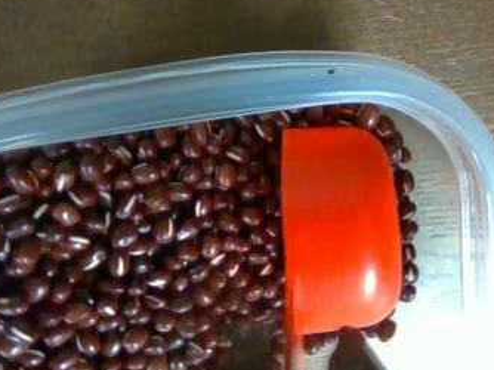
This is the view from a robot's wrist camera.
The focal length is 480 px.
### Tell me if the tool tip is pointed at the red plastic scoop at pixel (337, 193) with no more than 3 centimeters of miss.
yes

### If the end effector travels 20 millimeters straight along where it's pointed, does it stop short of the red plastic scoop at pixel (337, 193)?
yes

